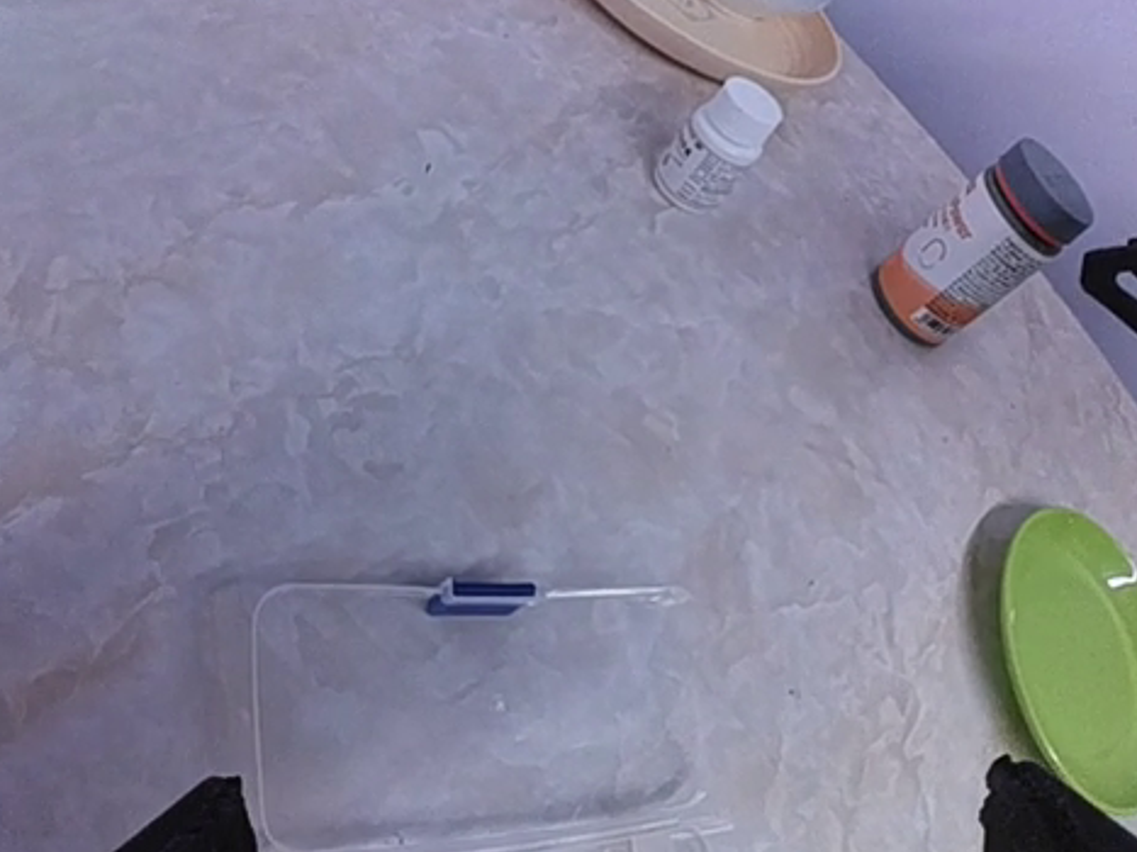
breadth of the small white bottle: 31 mm.
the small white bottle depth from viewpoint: 346 mm.
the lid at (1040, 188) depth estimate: 338 mm.
